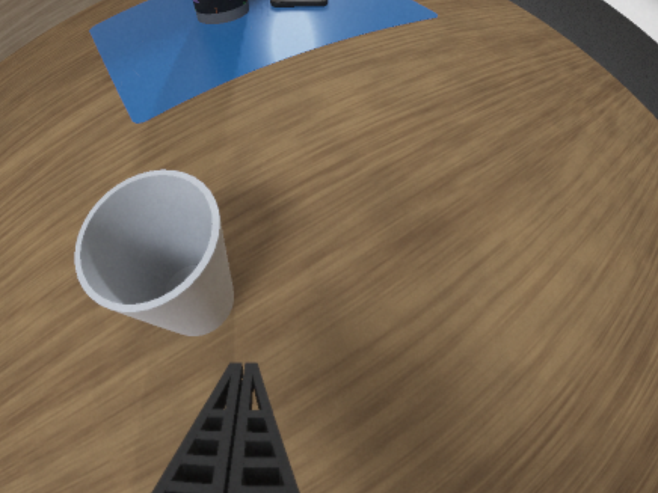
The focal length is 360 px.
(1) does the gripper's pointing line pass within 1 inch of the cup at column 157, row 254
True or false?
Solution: False
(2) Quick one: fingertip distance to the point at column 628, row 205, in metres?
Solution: About 0.363 metres straight-line.
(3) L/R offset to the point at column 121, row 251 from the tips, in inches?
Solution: About 2.7 inches left, I think.
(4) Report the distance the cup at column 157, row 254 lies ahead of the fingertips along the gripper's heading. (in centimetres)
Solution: I'd say 9.5 centimetres.
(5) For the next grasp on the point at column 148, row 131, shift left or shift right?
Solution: Confirmed: left.
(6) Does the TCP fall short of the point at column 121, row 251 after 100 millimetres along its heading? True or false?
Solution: False
